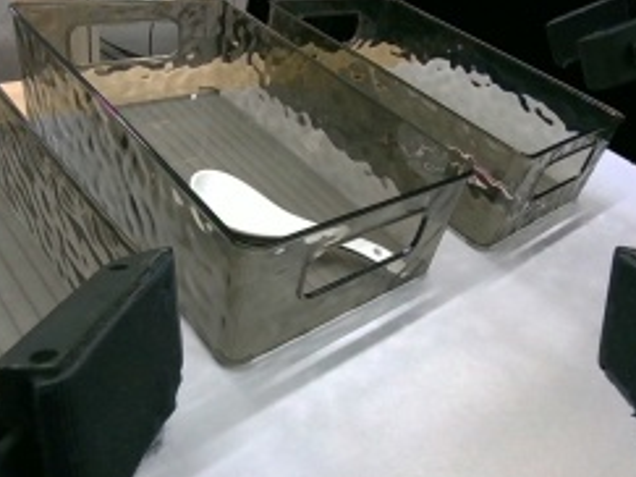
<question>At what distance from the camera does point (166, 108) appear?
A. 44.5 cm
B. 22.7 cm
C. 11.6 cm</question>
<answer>A</answer>
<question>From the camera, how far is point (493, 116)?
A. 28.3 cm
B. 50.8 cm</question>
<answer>B</answer>
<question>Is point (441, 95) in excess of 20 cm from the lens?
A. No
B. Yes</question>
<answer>B</answer>
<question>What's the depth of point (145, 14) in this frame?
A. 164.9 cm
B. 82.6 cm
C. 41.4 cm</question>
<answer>C</answer>
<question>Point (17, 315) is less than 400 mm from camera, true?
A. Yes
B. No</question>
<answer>A</answer>
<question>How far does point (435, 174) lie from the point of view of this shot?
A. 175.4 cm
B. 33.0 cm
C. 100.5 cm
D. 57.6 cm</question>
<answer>B</answer>
